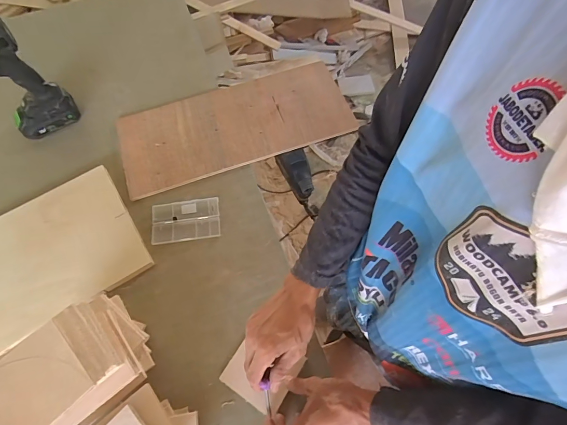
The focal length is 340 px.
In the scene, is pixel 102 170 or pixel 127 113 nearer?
pixel 102 170

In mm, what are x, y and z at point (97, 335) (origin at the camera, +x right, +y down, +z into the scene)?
(-235, 155, 426)

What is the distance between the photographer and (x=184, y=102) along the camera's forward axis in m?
0.752

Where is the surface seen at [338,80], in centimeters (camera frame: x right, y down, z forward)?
(28.0, -67.7, 172.9)

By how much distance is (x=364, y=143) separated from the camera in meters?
0.432

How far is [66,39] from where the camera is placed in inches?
37.09

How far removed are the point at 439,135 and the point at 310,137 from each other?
0.428 metres

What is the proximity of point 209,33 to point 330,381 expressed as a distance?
1.136 meters

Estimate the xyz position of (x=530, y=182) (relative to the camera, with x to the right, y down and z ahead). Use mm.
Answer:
(161, -19, 220)

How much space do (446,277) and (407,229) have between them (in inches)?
3.06

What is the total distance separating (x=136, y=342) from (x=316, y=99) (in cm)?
58.8

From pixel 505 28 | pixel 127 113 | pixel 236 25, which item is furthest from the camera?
pixel 236 25

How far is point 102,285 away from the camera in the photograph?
0.600m

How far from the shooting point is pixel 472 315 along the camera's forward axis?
0.297 meters

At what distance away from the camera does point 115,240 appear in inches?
24.88

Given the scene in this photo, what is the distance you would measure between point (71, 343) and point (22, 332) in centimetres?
24.6

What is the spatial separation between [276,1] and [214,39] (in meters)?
0.613

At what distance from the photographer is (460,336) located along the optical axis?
323mm

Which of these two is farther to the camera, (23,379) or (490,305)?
(23,379)

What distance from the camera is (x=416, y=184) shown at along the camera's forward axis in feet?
1.126

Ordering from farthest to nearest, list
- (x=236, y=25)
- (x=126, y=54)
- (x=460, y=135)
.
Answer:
1. (x=236, y=25)
2. (x=126, y=54)
3. (x=460, y=135)

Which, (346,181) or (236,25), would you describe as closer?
(346,181)

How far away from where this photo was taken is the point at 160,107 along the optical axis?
75.6 centimetres
